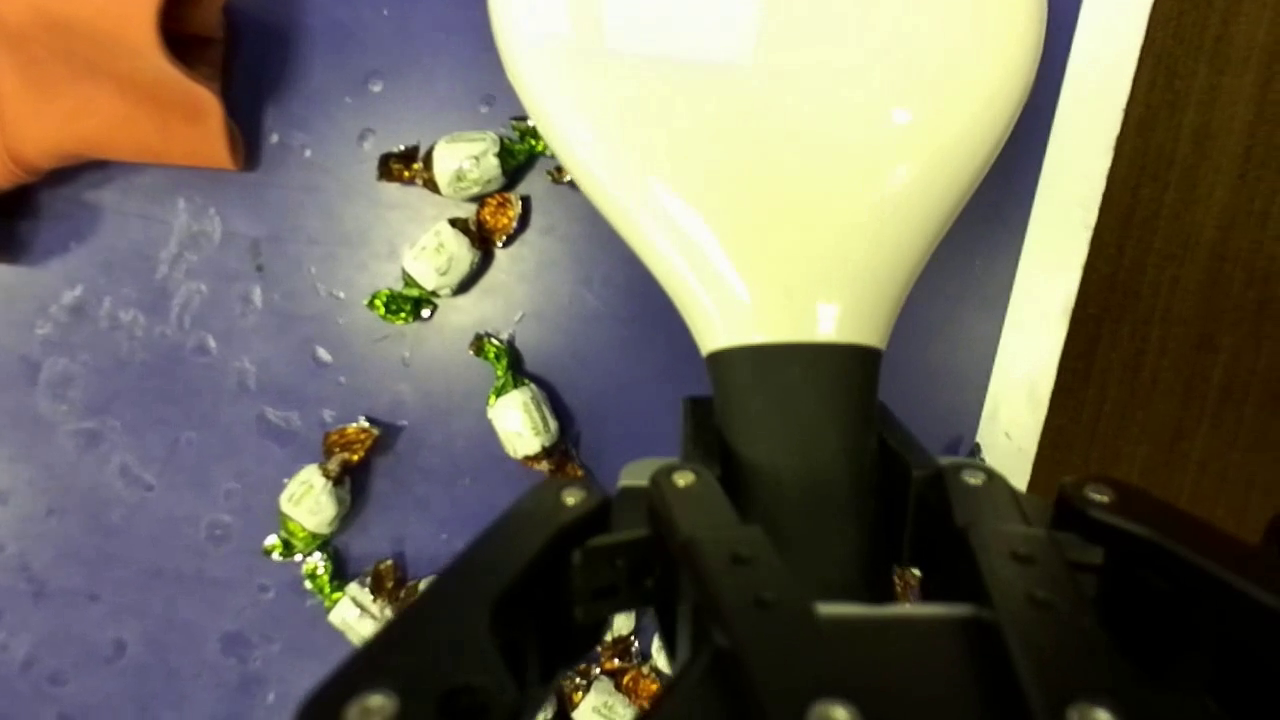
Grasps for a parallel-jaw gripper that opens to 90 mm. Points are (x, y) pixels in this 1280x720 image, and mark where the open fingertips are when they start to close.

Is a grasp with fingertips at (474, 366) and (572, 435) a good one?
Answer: No

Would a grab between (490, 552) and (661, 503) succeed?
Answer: No

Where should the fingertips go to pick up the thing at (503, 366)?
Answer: [[469, 422], [578, 379]]

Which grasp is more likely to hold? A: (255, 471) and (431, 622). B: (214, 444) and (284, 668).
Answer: A

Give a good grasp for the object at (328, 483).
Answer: [[300, 419], [378, 644]]

